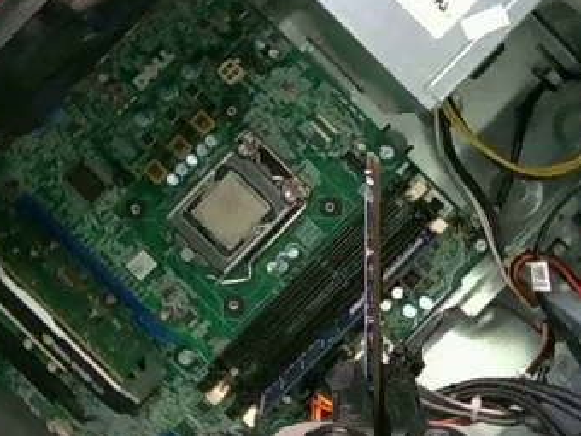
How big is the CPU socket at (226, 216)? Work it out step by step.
Real span ≈ 6.6 cm
Opposite edges: (193, 250), (280, 163)
Span in pixels = √((280 - 193)² + (250 - 163)²) = 123 px
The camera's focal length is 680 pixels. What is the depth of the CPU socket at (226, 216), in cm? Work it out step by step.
Depth = focal length · real span / span in pixels = 680 · 6.6 / 123 = 36.5 cm
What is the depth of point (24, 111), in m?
0.297
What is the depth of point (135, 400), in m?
0.303
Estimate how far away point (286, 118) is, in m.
0.371
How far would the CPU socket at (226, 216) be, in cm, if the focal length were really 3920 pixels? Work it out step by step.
Depth = focal length · real span / span in pixels = 3920 · 6.6 / 123 = 210.3 cm
